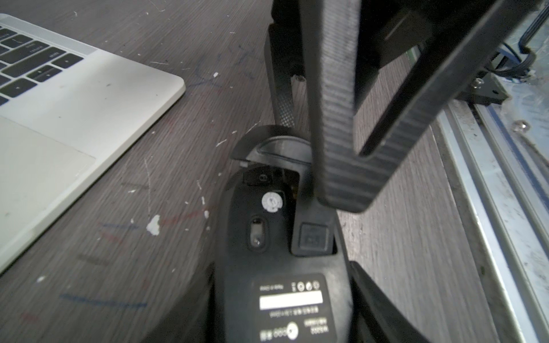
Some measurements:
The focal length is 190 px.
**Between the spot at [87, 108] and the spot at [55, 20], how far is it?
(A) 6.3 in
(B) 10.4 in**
(A)

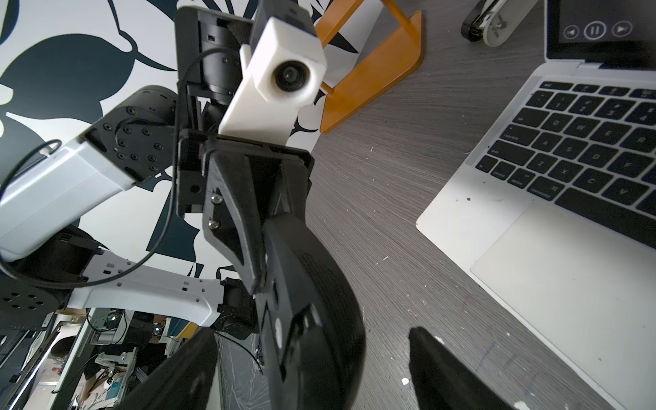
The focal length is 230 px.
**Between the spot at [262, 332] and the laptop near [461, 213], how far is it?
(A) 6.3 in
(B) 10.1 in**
(B)

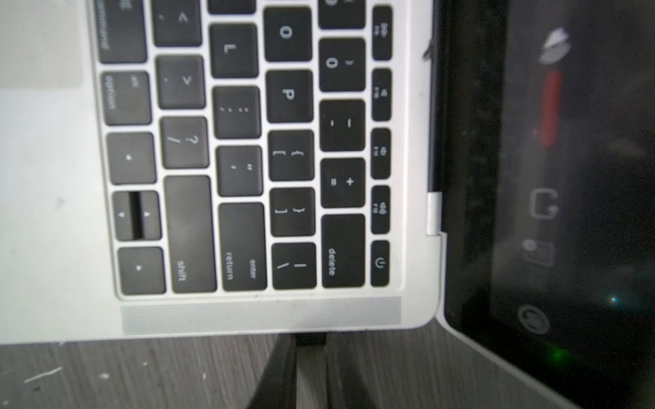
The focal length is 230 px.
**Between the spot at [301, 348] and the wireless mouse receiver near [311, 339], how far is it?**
0.2 in

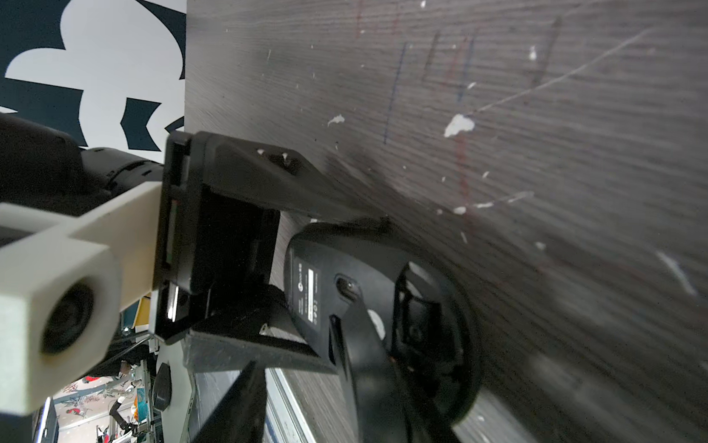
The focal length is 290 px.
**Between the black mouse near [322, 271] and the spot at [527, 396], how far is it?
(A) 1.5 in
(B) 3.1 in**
(B)

